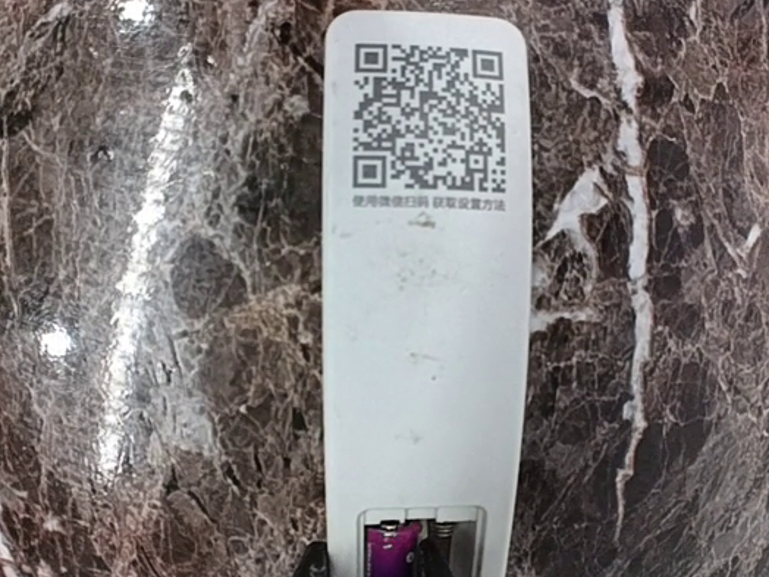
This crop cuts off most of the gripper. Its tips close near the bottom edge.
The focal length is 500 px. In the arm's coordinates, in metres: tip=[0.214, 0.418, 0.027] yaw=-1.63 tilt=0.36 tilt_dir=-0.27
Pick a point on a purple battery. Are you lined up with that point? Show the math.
Purple battery: pixel (391, 541)
Going straight down, the gripper lands at: (366, 528)
Error right in the image ≈ 0.003 m
Error up in the image ≈ 0.013 m, ignoring height (the point only appears below the landing spot because of the viewpoint)
Image right, in the arm's axes = (cos(yaw), sin(yaw)) = (cos(-1.63), sin(-1.63)) = (-0.059, -0.998)
Image up, in the arm's axes = (-sin(yaw), cos(yaw)) = (0.998, -0.059)
Move = error right × image right + error up × image up = 0.003 × (-0.059, -0.998) + 0.013 × (0.998, -0.059) = (0.013, -0.004) m
New position = tip + move = (0.214, 0.418) + (0.013, -0.004) = (0.227, 0.414) m
Distance to move = √(0.013² + (-0.004)²) = 0.014 m
Lined up (within 0.02 m)? 0.014 < 0.02, so yes
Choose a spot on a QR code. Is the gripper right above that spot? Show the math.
QR code: pixel (430, 125)
Going straight down, the gripper lands at: (366, 528)
Error right in the image ≈ 0.009 m
Error up in the image ≈ 0.082 m
Image right, in the arm's axes = (cos(yaw), sin(yaw)) = (cos(-1.63), sin(-1.63)) = (-0.059, -0.998)
Image up, in the arm's axes = (-sin(yaw), cos(yaw)) = (0.998, -0.059)
Move = error right × image right + error up × image up = 0.009 × (-0.059, -0.998) + 0.082 × (0.998, -0.059) = (0.081, -0.014) m
New position = tip + move = (0.214, 0.418) + (0.081, -0.014) = (0.295, 0.404) m
Distance to move = √(0.081² + (-0.014)²) = 0.082 m
Lined up (within 0.02 m)? 0.082 ≥ 0.02, so no
